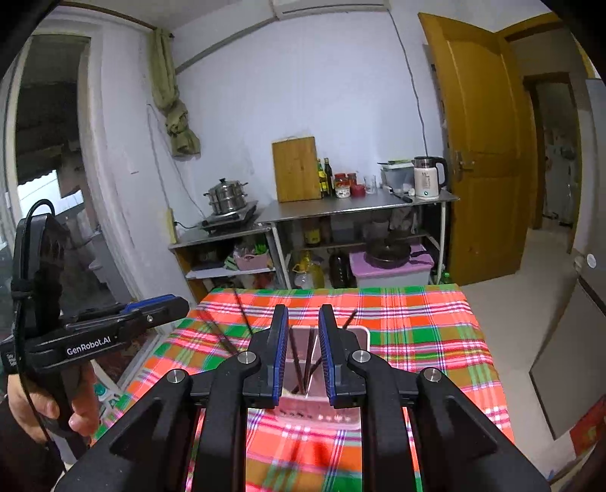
Tell me the distance from the viewpoint to the point at [341, 177]. I need it in cm. Format: JSON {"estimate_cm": 156}
what is distance of the point at [297, 116] to the camera
I need it in cm. Format: JSON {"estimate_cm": 145}
What is the depth value of the point at [157, 160]? I need it in cm. Format: JSON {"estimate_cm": 128}
Taking depth into account, what's the distance between the point at [357, 363] and the point at [499, 260]? I need it in cm. Format: JSON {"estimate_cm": 201}
How much distance separates the camera from the point at [499, 260]? I need it in cm. Format: JSON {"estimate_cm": 135}
Distance from the point at [358, 67] to the point at [341, 177]? I need it in cm. Format: JSON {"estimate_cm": 86}
